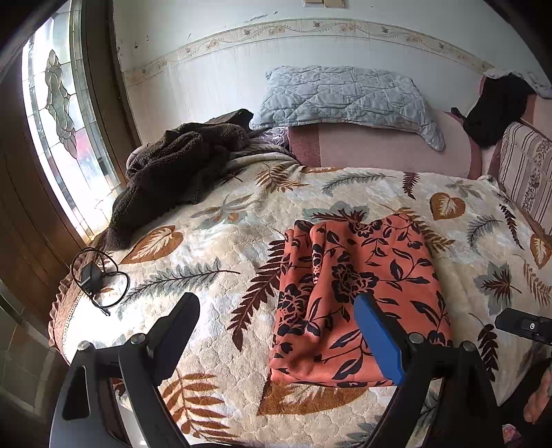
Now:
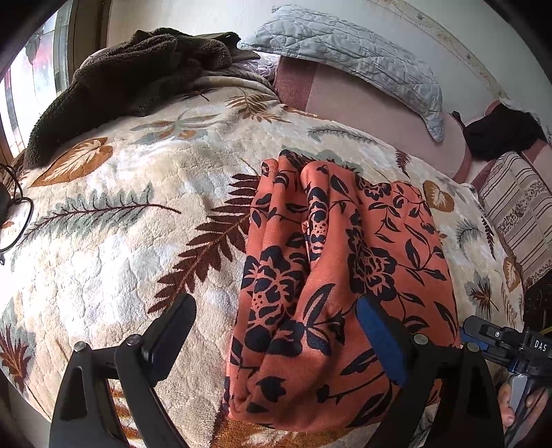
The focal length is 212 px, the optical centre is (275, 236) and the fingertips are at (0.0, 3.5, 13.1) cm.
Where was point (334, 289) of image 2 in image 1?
[321, 300]
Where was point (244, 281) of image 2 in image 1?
[278, 305]
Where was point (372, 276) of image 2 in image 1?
[357, 291]
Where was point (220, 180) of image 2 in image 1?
[261, 247]
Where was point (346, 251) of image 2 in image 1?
[331, 279]
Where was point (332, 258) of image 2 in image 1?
[321, 284]
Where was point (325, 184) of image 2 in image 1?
[321, 240]
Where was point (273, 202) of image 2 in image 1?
[290, 258]
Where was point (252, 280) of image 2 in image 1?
[281, 303]
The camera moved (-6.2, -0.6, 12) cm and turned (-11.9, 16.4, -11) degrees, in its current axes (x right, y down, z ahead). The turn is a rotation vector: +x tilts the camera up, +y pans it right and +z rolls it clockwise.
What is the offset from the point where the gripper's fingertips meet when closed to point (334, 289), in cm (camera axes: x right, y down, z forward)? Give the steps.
Same point in image 1: (321, 300)
Lens distortion: small
Corrected for the turn = (321, 300) rotated by (11.9, -16.4, 11) degrees = (251, 255)
Disparity in x = 251 - 334 = -83 px
Pixels from centre = 251 - 275 = -24 px
Depth = (focal length * move right - pixels from centre * move ahead) / disparity = (212 * (-6.2) - (-24) * 12) / (-83) = (-1314.4 - (-288)) / (-83) = -1026.4 / (-83) = 12.4 cm
Right of the camera ~ 3.6 cm
Down from the camera ~ 3.2 cm
From the fingertips = (right, down, depth) - fingertips = (3.6, 3.2, 12.4) - (0.0, 3.5, 13.1) = (3.6, -0.3, -0.7) cm
Between the fingers? maybe
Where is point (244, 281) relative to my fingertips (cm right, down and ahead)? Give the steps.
Same point in image 1: (278, 305)
Lens distortion: small
Corrected for the turn = (278, 305) rotated by (11.9, -16.4, 11) degrees = (208, 254)
Disparity in x = 208 - 244 = -36 px
Pixels from centre = 208 - 275 = -67 px
Depth = (focal length * move right - pixels from centre * move ahead) / disparity = (212 * (-6.2) - (-67) * 12) / (-36) = (-1314.4 - (-804)) / (-36) = -510.4 / (-36) = 14.2 cm
Right of the camera = (x - centre x) * depth / focal length = (244 - 275) * 14.2 / 212 = -2.1 cm
Down from the camera = (y - centre y) * depth / focal length = (281 - 236) * 14.2 / 212 = 3.0 cm
From the fingertips = (right, down, depth) - fingertips = (-2.1, 3.0, 14.2) - (0.0, 3.5, 13.1) = (-2.1, -0.5, 1.1) cm
Between the fingers? maybe
